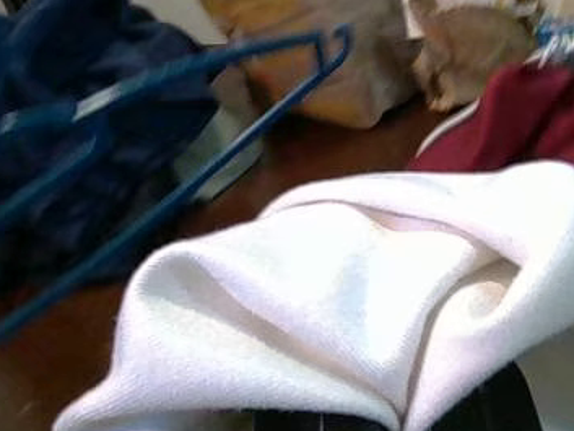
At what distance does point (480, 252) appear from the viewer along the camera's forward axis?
0.261 ft

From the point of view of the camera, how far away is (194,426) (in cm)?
8.1

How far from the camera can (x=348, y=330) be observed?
0.235 feet

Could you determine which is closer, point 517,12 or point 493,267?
point 493,267

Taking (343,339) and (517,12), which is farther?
(517,12)

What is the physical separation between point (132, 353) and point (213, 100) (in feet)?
1.946

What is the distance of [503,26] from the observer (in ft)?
1.896

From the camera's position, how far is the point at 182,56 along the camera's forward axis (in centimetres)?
65.2

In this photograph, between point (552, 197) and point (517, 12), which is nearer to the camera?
point (552, 197)

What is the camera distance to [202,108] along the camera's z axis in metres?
0.643

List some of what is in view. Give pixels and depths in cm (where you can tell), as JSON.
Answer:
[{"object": "white cloth", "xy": [433, 309], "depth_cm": 7.6}, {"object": "hanger", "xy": [147, 217]}]

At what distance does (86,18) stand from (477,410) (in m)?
0.624

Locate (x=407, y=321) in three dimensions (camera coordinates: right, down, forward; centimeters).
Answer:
(1.3, 1.1, 7.2)

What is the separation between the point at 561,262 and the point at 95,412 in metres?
0.053

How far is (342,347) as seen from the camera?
2.78 inches

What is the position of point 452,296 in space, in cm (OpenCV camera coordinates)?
(1.9, 0.9, 7.6)

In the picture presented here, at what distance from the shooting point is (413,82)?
26.54 inches

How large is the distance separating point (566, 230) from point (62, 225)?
520mm
